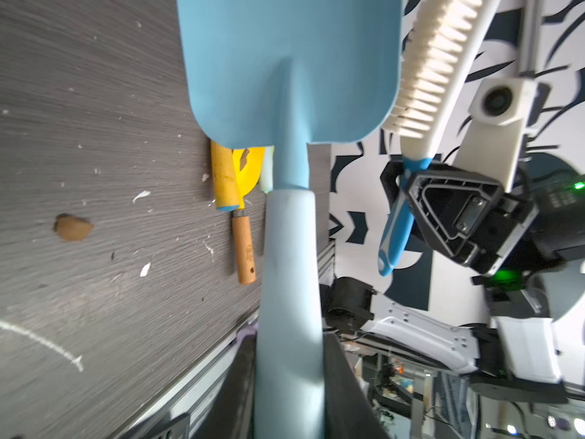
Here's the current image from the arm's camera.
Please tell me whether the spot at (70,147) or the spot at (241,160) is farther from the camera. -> The spot at (241,160).
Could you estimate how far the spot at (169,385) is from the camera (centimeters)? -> 24 cm.
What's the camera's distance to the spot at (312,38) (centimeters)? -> 9 cm.
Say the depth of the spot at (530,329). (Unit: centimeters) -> 30 cm.
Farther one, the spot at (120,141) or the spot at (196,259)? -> The spot at (196,259).
